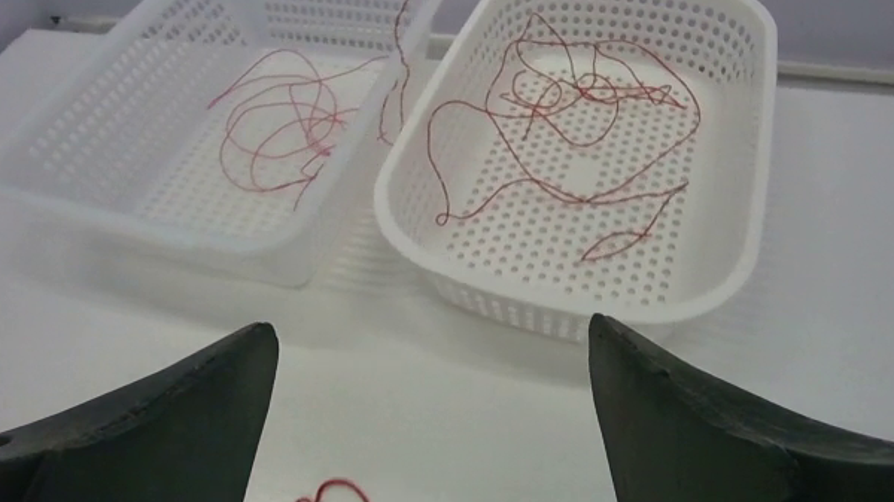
Measured against the claw, the white perforated plastic basket near (510, 264) lies right.
The forward offset of the white perforated plastic basket near (510, 264) from the gripper's fingertips along the gripper's pointing direction is 8 in.
